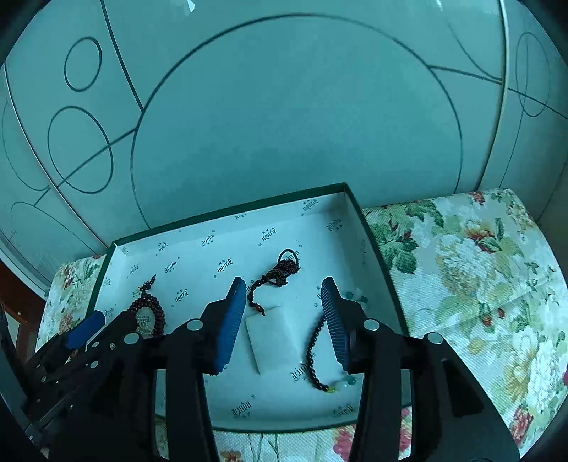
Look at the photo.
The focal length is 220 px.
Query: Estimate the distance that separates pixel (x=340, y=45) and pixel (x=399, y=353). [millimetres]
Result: Roughly 229 mm in a straight line.
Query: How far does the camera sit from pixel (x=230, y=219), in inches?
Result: Maybe 9.6 in.
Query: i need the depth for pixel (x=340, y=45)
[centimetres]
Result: 14.5 cm or so.
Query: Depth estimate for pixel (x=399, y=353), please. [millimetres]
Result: It's 59 mm away.
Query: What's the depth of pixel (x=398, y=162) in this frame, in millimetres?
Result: Close to 242 mm.
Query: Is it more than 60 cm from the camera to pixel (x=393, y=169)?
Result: No
